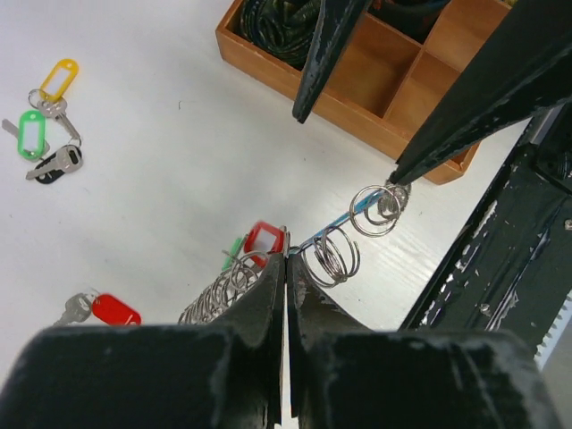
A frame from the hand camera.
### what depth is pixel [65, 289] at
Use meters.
0.324 meters.

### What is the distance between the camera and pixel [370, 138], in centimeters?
34.1 centimeters.

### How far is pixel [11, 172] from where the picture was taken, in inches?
13.1 inches.

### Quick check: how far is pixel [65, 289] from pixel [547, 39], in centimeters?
38.1 centimeters.

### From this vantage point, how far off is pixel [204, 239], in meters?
0.337 meters.

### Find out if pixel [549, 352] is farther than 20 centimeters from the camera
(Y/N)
Y.

